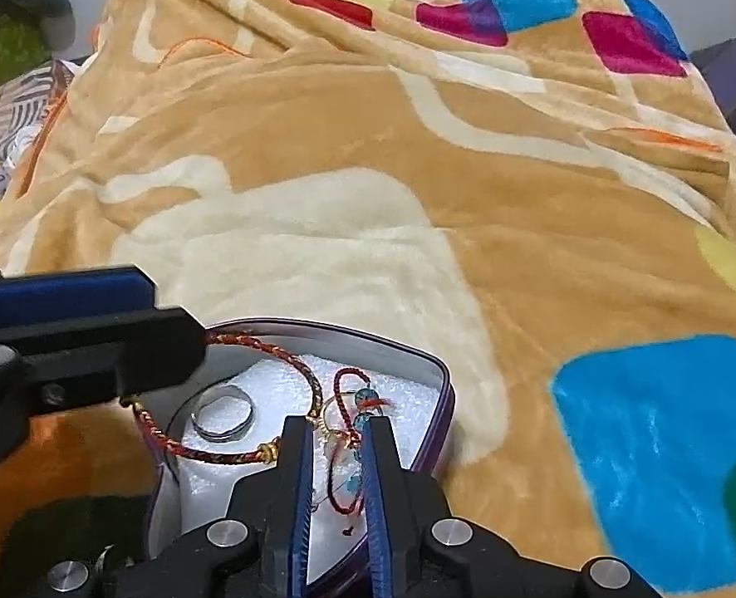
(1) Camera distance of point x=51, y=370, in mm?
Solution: 83mm from the camera.
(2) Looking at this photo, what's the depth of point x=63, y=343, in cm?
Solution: Looks like 8.9cm.
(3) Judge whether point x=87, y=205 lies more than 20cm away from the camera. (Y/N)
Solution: Y
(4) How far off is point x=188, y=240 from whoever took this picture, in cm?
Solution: Roughly 25.1cm from the viewpoint.
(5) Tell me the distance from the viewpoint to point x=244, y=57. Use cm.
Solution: Its depth is about 47.5cm.
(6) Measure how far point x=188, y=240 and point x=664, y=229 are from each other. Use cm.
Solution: approx 24.3cm
